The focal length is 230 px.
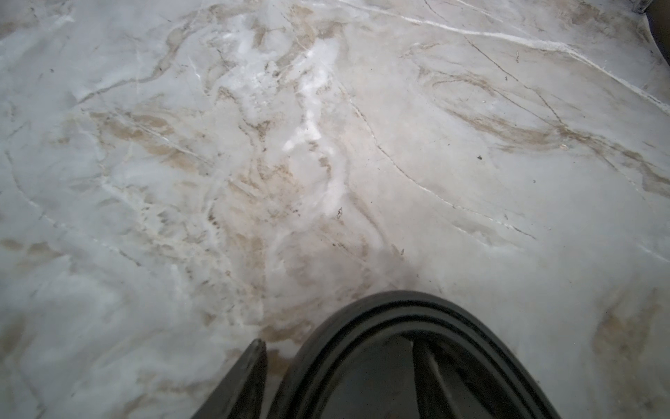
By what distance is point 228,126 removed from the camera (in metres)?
0.135

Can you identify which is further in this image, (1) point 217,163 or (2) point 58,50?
(2) point 58,50

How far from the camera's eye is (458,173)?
13.5 cm

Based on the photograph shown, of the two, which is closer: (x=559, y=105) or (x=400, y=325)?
(x=400, y=325)

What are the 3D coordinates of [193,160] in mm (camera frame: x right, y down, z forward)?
(-73, -28, 124)

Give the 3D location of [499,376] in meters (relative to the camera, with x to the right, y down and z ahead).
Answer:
(0.063, 0.056, 0.088)

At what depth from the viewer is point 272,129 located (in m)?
0.136

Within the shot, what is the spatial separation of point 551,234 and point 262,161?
159 millimetres

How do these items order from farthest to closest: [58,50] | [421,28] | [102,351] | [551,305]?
[421,28] → [58,50] → [551,305] → [102,351]

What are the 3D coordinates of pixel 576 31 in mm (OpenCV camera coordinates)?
(213, -152, 204)

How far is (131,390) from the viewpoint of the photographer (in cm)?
8.6

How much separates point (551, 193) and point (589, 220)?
2.2cm

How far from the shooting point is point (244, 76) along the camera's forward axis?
151 mm

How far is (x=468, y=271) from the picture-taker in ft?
0.372

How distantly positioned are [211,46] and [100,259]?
0.139 m

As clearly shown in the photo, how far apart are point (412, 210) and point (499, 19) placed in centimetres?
20.1

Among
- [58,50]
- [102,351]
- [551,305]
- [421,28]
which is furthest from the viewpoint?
[421,28]

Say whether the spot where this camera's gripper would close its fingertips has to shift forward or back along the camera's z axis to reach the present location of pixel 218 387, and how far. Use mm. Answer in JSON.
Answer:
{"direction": "back", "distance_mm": 24}

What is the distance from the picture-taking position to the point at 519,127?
154 mm

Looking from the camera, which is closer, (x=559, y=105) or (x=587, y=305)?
(x=587, y=305)

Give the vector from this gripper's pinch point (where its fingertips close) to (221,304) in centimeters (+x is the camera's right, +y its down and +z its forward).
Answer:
(-4.6, -1.6, 0.4)

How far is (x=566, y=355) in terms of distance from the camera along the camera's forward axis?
0.102 m

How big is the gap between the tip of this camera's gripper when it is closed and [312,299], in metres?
0.020

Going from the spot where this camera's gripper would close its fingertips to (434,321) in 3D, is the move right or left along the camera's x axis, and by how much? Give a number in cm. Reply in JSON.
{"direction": "right", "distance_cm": 4.1}

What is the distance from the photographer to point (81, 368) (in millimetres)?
87

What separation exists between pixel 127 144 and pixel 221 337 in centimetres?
10.8
